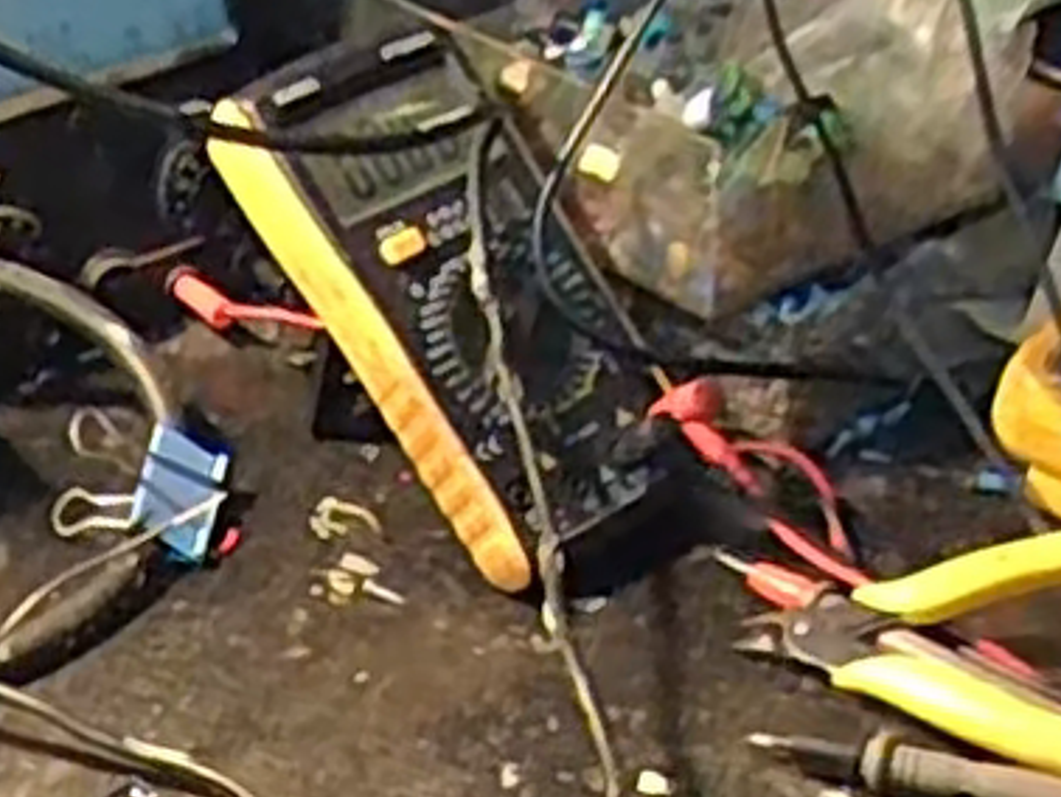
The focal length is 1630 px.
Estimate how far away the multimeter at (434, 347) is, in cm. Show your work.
Edges: (301, 57), (639, 575)
Physical size ~ 18.3 cm
Size in the image = sqrt((639 - 301)**2 + (575 - 57)**2) = 619 px
Distance from the camera = focal length * physical size / size in the image = 1630 * 18.3 / 619 = 48.2 cm
